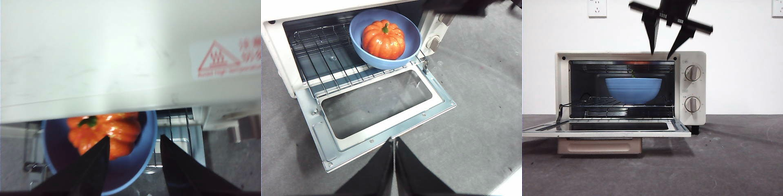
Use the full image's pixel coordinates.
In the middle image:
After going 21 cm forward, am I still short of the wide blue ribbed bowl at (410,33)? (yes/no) yes
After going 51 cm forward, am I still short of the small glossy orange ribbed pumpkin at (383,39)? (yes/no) no
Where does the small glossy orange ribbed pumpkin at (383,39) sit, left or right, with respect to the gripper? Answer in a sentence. I'm going with left.
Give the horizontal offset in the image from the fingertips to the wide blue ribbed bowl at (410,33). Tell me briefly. Best guess: 3.2 cm to the right.
